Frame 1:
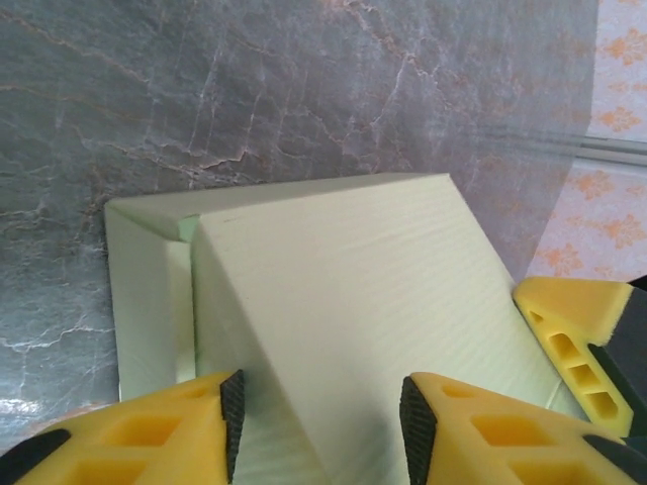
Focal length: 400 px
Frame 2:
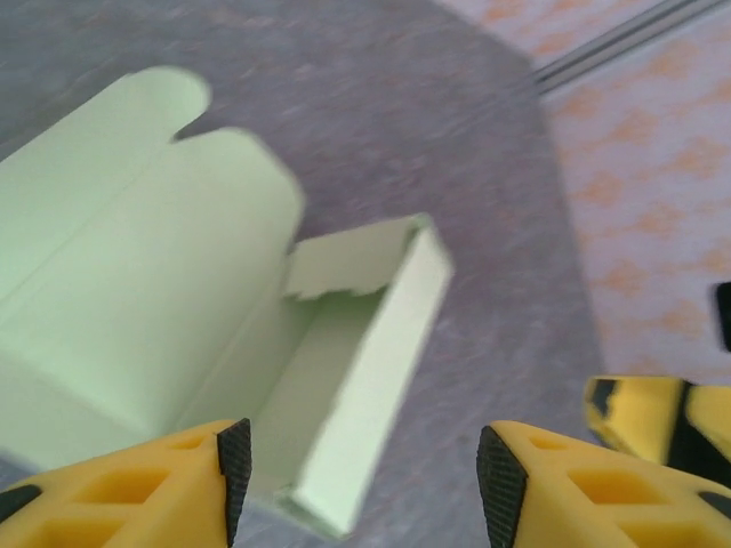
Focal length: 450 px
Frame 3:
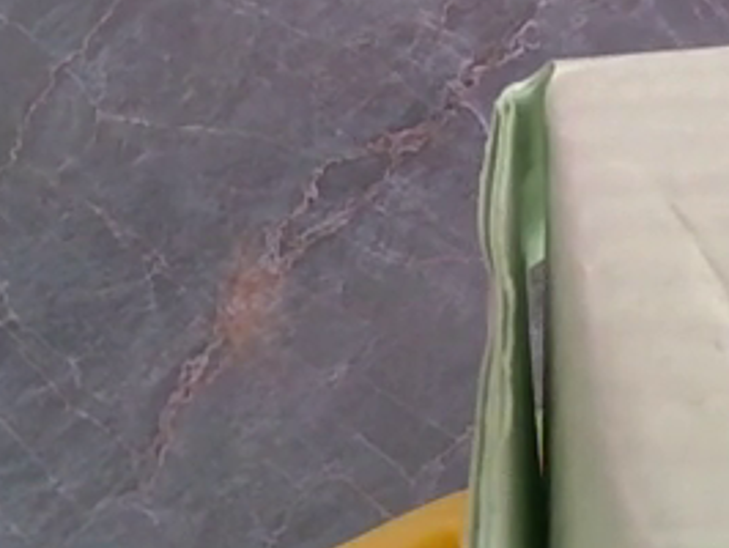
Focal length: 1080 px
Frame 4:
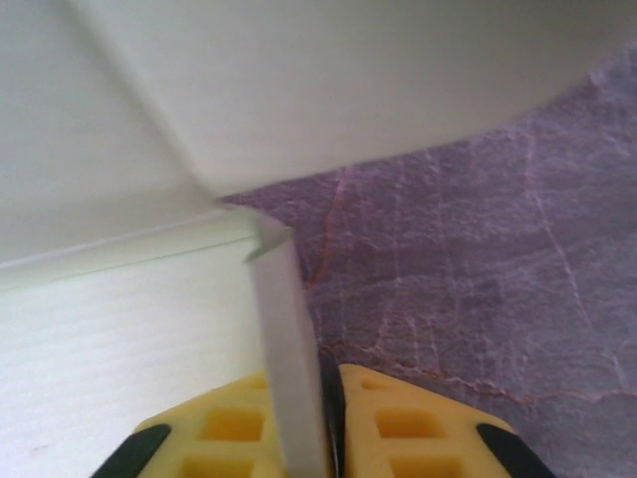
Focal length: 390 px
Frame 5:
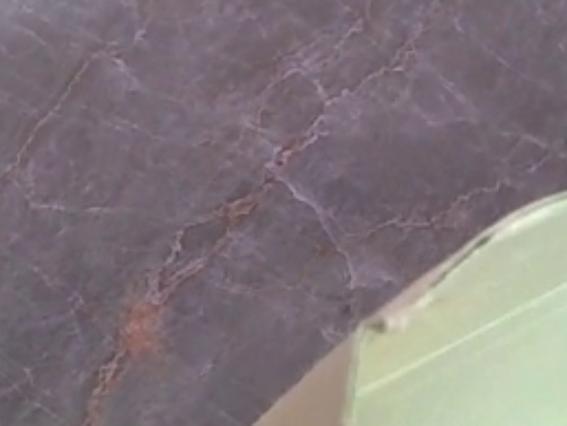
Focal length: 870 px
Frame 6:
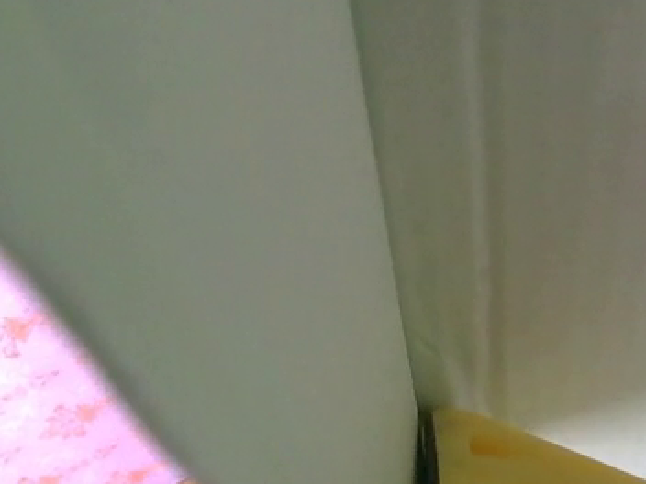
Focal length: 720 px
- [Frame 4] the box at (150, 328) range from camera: 4.0 in
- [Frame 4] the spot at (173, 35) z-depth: 3.4 in
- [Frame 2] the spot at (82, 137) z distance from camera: 9.2 in
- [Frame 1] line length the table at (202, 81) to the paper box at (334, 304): 3.3 in
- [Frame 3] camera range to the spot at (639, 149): 2.4 in
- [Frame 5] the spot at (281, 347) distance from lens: 9.3 in
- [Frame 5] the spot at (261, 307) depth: 9.4 in
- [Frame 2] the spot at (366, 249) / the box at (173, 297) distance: 4.4 in
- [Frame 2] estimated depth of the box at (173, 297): 9.8 in
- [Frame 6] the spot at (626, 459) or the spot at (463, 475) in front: the spot at (463, 475)
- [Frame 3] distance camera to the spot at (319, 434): 7.9 in
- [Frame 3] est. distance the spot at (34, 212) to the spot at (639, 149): 6.3 in
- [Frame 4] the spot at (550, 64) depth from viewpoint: 2.9 in
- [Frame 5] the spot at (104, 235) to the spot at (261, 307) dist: 1.9 in
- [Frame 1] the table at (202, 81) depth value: 5.0 in
